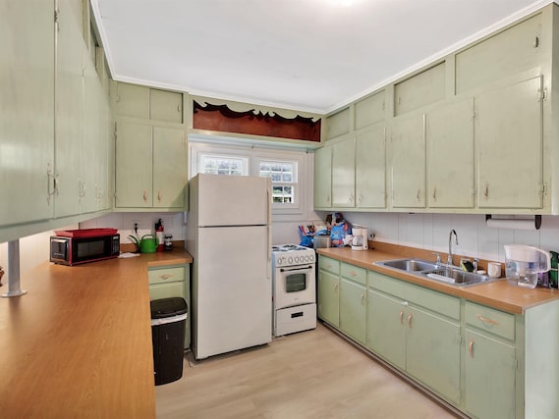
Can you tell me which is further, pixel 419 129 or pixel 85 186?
pixel 419 129

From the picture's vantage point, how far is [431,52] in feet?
8.02

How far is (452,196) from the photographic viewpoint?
7.66 feet

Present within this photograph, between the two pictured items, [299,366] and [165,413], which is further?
[299,366]

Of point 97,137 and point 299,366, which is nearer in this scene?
point 97,137

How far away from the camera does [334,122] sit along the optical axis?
3.90m

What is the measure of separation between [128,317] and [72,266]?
140cm

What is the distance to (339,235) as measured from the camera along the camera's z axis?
152 inches

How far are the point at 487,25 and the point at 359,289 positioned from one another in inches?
94.7

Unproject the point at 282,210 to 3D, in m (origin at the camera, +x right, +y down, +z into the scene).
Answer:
(0.04, 0.01, 4.08)

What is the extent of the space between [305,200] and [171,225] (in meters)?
1.83

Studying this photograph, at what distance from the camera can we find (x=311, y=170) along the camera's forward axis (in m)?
4.27

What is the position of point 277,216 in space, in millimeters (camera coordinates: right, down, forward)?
(-25, 95, 4059)

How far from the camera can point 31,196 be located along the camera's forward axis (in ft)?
2.90

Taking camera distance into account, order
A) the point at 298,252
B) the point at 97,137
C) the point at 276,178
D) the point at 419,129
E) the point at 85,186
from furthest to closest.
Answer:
the point at 276,178, the point at 298,252, the point at 419,129, the point at 97,137, the point at 85,186

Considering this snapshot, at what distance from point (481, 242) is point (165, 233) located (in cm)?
320

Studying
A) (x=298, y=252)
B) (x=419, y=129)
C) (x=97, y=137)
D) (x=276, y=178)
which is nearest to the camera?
(x=97, y=137)

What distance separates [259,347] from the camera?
3.09m

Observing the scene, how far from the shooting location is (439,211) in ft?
8.04

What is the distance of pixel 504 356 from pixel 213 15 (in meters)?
2.84

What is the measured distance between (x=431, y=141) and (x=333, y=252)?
5.18 feet

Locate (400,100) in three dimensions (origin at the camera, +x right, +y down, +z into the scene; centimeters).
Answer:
(119, -107, 289)

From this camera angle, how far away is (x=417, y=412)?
212 centimetres
